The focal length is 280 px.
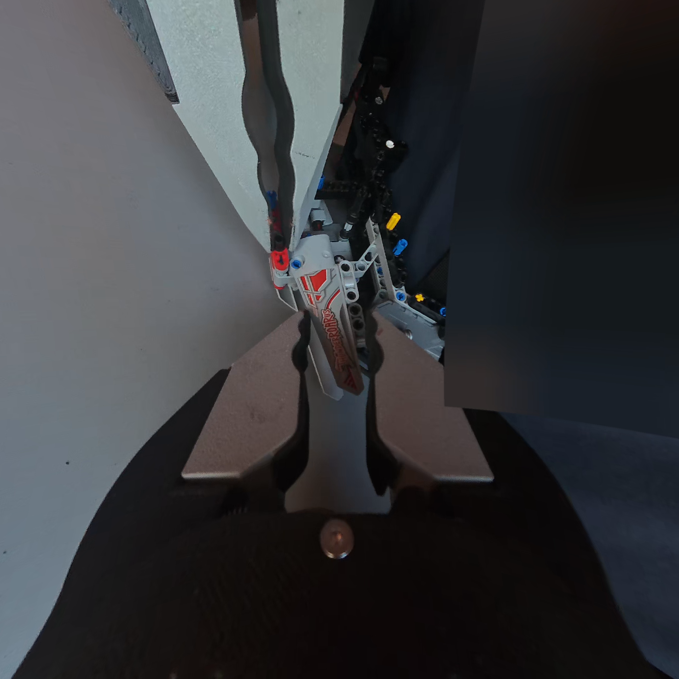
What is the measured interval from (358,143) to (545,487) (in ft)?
0.651

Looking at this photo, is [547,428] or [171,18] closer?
[171,18]

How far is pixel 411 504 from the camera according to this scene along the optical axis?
0.058 m

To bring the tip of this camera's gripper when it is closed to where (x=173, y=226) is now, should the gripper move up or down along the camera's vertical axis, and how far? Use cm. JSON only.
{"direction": "up", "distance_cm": 4.9}

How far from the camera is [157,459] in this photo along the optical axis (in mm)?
67

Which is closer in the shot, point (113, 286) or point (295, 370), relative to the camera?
point (295, 370)

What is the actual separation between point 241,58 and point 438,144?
129 millimetres

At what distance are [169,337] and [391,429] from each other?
0.405 ft

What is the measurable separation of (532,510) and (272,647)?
5.2 centimetres

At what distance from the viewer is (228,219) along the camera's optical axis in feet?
0.598

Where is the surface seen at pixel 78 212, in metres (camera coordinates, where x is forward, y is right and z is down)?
(0.140, -0.128, -0.062)

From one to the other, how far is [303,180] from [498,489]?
12.9cm

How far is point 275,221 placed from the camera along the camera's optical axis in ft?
0.475

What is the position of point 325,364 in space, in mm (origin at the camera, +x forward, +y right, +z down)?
(147, -7, 13)

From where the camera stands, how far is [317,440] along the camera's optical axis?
6.57 inches

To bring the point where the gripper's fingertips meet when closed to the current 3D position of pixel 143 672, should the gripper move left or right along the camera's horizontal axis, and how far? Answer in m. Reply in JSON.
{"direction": "left", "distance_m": 0.025}

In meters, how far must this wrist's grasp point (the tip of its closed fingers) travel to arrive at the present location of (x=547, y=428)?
0.147

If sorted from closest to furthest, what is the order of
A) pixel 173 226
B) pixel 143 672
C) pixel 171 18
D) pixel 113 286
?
pixel 143 672 → pixel 171 18 → pixel 113 286 → pixel 173 226

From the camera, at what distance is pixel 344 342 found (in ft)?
0.455

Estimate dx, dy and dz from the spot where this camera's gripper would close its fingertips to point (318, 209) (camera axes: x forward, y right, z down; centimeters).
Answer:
(3.0, -1.3, -6.8)

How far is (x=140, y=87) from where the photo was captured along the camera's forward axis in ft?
0.587

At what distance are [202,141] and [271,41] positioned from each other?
0.132 feet

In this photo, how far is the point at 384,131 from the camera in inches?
6.84

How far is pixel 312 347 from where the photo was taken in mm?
150

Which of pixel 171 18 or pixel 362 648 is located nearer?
pixel 362 648

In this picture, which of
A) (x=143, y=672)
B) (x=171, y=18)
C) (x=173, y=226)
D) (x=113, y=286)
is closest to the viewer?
(x=143, y=672)

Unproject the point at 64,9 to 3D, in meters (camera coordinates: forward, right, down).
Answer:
(0.169, -0.163, -0.196)
